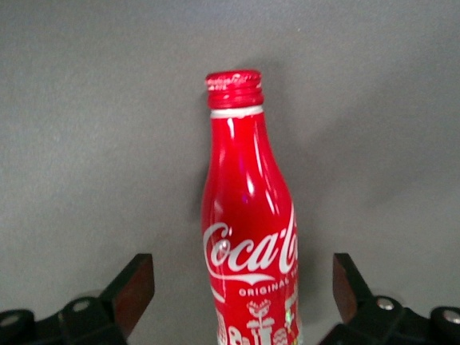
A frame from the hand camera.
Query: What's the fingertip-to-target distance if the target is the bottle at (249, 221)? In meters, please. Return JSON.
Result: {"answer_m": 0.023}
